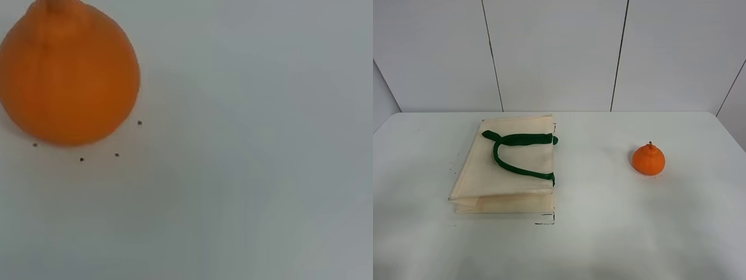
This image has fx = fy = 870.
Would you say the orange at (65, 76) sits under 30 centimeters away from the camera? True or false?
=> False.
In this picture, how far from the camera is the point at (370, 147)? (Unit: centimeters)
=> 52.5
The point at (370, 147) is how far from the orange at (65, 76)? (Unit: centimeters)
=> 18.8
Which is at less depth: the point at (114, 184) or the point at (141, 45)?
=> point at (114, 184)
